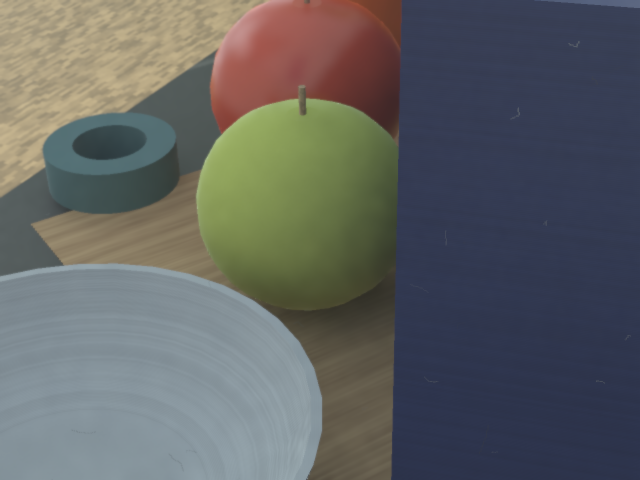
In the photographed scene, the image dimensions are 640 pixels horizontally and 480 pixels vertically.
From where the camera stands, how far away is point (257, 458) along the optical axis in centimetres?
31.8

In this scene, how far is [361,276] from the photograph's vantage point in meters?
0.371

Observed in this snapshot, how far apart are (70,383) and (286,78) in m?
0.147

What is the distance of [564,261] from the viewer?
0.220 m

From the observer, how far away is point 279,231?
35.7cm

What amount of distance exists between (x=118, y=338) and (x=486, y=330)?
162 millimetres

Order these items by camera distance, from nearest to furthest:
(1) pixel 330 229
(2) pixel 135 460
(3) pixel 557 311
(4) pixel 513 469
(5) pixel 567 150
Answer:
1. (5) pixel 567 150
2. (3) pixel 557 311
3. (4) pixel 513 469
4. (2) pixel 135 460
5. (1) pixel 330 229

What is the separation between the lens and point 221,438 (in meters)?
0.333

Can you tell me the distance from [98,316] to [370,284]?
0.094m

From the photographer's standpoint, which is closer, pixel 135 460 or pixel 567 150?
pixel 567 150

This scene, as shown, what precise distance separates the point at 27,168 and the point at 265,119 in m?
2.164

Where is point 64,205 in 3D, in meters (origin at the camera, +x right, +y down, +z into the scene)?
(-0.109, -0.015, 0.464)

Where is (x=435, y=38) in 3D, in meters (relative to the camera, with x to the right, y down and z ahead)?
(0.021, -0.037, 0.202)

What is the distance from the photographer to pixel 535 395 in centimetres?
24.1

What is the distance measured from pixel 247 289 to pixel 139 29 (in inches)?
111.61

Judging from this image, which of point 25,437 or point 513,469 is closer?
point 513,469

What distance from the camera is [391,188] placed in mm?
369

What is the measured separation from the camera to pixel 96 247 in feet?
1.437

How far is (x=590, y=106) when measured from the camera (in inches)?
7.91

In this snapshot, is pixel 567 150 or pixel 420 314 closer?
pixel 567 150

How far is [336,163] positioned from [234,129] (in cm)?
4.2

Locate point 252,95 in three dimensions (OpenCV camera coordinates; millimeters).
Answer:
(-27, -57, 432)

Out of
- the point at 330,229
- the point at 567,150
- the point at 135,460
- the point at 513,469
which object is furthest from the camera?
the point at 330,229
